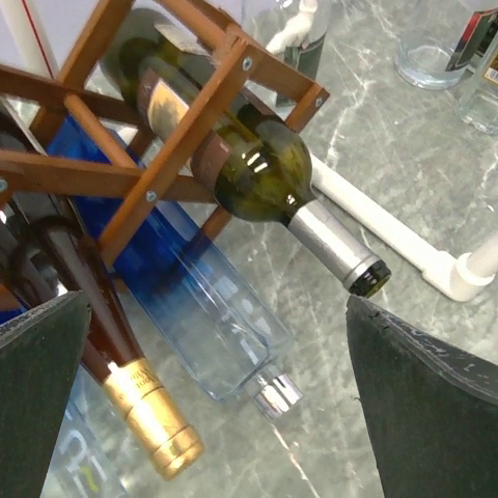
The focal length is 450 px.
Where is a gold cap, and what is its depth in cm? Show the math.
Position in the image: (169, 438)
Opposite edges: (122, 367), (187, 467)
Apparent size = √((187 − 122)² + (467 − 367)²) = 119 px
Real size ≈ 6.3 cm
Depth = focal length × real size ÷ apparent size = 450 × 6.3 ÷ 119 = 23.8 cm
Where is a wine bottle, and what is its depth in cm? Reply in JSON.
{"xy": [44, 259], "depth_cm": 27.1}
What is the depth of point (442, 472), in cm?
8.2
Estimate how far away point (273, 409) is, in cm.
30.6
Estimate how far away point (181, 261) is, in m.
0.370
